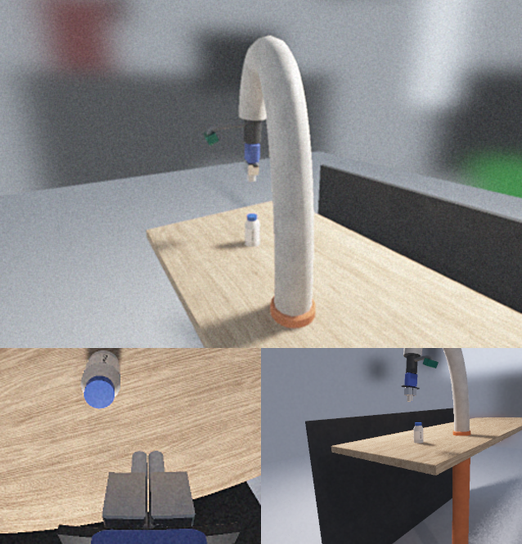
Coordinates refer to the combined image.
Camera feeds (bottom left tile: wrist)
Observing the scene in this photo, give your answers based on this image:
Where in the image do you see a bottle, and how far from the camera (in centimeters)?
(101, 379), 22.0 centimeters

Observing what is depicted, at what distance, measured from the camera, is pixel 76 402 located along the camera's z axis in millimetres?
327

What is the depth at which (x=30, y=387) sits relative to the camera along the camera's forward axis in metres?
0.308

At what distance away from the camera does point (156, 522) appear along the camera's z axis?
0.354ft

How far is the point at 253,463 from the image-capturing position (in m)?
0.427

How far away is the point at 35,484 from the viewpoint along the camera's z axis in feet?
1.373
